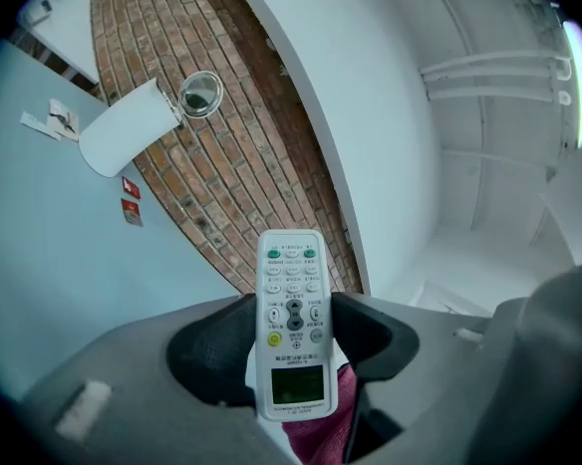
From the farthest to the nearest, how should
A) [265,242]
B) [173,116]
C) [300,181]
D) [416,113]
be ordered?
[416,113]
[300,181]
[173,116]
[265,242]

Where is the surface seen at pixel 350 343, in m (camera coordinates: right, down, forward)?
(0.033, 0.063, 0.072)

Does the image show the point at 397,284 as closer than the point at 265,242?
No

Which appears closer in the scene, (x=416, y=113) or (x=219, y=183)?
(x=219, y=183)

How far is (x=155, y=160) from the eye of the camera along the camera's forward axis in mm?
374

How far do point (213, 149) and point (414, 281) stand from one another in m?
1.975

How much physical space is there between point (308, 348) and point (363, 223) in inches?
30.08

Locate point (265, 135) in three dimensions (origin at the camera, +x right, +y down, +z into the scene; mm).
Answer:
(-100, -377, 516)

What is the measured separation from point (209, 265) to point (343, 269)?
32.74 inches

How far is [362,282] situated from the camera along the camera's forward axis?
109.0 cm

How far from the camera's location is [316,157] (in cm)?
64.4

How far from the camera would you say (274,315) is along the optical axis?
8.7 cm

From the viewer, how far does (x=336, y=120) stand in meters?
0.483

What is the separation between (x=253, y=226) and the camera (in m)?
0.620

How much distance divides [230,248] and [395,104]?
120.8cm

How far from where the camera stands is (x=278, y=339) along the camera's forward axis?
0.082 metres

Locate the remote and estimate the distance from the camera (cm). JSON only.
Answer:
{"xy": [292, 319], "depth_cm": 8.6}

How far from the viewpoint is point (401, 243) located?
1.088 meters
